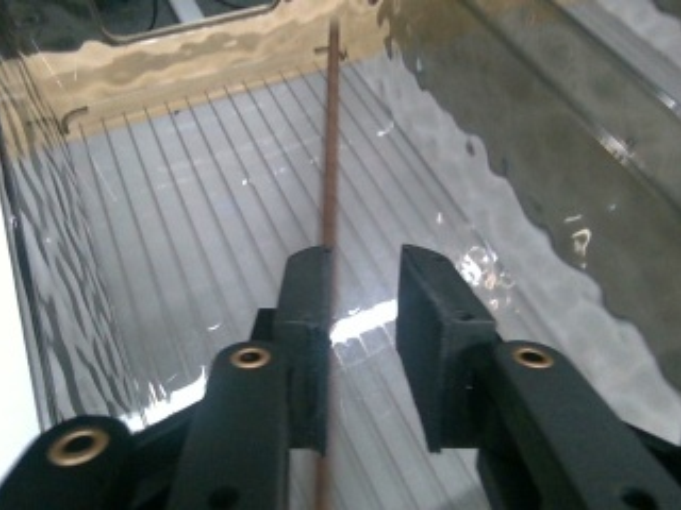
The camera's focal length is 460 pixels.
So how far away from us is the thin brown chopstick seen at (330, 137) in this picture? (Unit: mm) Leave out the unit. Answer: 222
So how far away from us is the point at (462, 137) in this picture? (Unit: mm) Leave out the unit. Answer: 193
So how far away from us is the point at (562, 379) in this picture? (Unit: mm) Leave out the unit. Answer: 67
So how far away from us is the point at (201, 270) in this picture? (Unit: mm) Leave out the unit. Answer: 182
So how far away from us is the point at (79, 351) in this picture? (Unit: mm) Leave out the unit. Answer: 98
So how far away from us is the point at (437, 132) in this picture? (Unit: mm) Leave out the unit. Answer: 207
